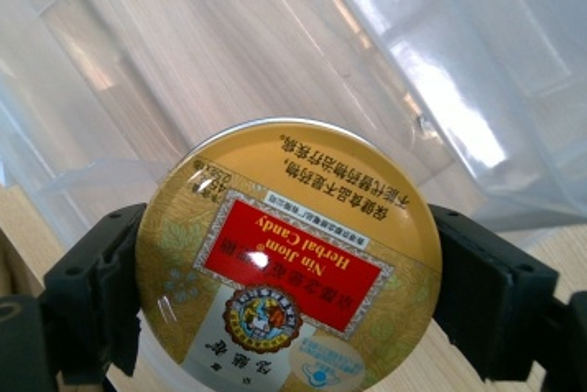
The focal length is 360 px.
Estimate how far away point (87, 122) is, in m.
0.216
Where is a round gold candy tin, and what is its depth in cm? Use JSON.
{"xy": [290, 256], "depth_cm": 7.1}
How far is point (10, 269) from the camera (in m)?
0.261
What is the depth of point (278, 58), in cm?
20.3
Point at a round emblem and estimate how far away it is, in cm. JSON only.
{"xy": [262, 315], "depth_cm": 7.4}
